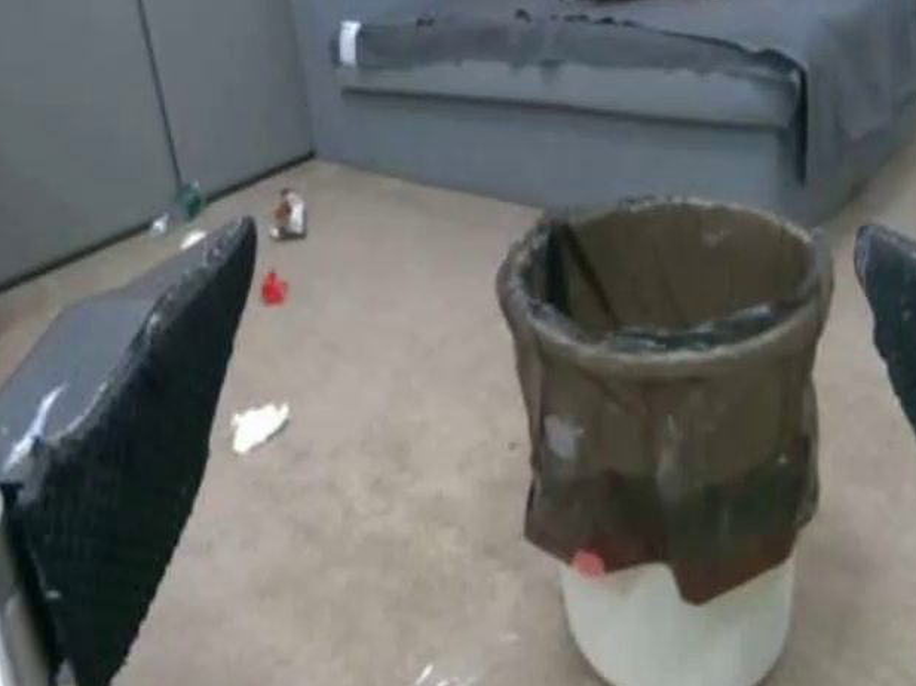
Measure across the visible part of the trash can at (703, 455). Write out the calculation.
True size ≈ 20.9 cm
Edge pixels: (530, 455), (815, 455)
Apparent size = 815 - 530 = 285 px
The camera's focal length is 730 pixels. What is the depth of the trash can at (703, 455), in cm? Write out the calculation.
Distance from the camera = focal length * true size / apparent size = 730 * 20.9 / 285 = 53.5 cm
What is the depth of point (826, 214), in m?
1.264
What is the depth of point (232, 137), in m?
2.071
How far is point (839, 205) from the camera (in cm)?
129.2
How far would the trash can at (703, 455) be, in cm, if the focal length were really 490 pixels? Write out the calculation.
Distance from the camera = focal length * true size / apparent size = 490 * 20.9 / 285 = 35.9 cm
